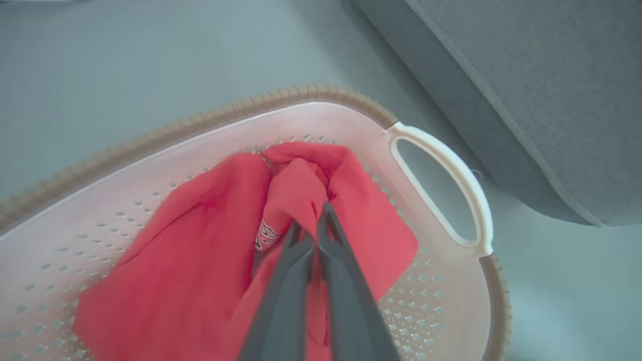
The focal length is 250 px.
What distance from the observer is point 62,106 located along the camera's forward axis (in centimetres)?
26.8

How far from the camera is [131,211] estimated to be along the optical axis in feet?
0.600

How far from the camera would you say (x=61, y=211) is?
0.140m

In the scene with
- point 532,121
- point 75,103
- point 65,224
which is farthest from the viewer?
point 75,103

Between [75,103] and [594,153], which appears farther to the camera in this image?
[75,103]

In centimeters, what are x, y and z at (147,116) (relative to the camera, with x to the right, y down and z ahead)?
(-21.8, -9.3, 29.9)

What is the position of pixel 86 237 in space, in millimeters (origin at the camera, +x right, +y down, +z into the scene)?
(-174, 35, 172)

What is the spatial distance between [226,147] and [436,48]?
10.37 inches

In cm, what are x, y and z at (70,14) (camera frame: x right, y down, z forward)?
(-34.2, -24.0, 30.3)

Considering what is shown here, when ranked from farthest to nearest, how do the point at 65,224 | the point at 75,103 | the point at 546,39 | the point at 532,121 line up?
the point at 75,103
the point at 532,121
the point at 546,39
the point at 65,224

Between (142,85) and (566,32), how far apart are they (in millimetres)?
455

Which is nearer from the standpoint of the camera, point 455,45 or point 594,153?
point 594,153

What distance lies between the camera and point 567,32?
193 mm

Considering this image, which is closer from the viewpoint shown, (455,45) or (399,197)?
(399,197)

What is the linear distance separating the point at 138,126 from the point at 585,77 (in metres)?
0.460

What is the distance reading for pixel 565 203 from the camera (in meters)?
0.254

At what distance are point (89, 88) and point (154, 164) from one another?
0.238 metres

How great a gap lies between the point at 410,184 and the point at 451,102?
18.1 cm

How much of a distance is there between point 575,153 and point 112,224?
41.2cm

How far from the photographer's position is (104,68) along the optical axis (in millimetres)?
298

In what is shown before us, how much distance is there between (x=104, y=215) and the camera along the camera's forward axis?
0.555 ft

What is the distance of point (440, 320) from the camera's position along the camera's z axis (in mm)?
178

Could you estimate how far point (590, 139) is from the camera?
0.695ft
